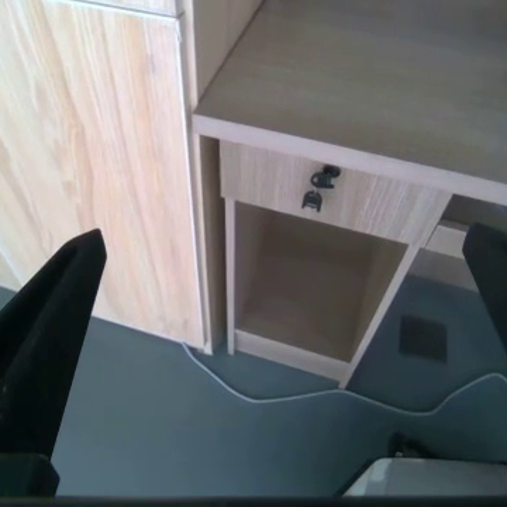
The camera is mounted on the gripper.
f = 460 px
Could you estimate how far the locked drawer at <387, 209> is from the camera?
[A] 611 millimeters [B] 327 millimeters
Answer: A
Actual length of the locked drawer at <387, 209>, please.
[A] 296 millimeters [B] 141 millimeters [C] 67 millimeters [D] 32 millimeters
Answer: A
